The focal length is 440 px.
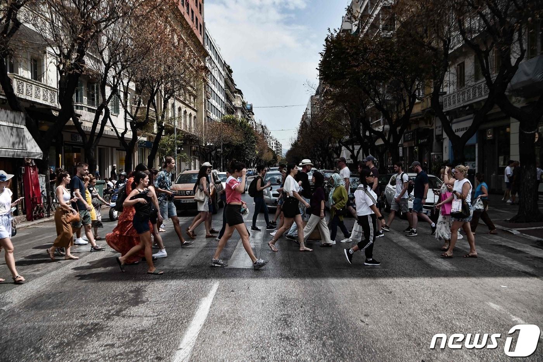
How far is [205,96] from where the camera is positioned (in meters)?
58.1

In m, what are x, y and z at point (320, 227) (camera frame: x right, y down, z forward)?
(1.01, 0.97, 9.05)

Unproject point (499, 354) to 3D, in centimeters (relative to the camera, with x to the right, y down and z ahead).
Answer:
(194, 148, 373)

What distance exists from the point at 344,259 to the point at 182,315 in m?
3.79

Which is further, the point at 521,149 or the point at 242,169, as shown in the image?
the point at 521,149

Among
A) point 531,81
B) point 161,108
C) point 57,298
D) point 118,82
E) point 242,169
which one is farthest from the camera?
point 161,108

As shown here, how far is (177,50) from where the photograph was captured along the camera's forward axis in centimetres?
2250

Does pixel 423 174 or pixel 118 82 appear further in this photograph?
pixel 118 82

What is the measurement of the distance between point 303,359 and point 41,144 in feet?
47.8

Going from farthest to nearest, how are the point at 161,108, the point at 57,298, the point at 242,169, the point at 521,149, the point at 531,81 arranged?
1. the point at 161,108
2. the point at 531,81
3. the point at 521,149
4. the point at 242,169
5. the point at 57,298

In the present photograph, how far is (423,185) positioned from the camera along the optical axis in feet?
34.9

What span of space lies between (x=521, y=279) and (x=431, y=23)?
11175mm

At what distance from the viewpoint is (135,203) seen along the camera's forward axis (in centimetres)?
654

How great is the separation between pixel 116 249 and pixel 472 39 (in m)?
13.6

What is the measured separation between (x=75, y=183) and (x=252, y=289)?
4.82 metres

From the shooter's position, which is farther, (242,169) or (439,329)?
(242,169)

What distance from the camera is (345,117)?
34719 millimetres

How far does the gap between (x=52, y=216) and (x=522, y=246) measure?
15342 mm

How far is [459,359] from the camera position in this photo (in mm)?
3646

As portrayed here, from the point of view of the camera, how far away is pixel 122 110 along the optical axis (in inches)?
1225

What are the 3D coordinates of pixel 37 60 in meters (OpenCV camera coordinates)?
(-11.15, -5.74, 20.81)

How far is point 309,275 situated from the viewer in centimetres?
649

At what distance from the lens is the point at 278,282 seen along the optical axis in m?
6.12
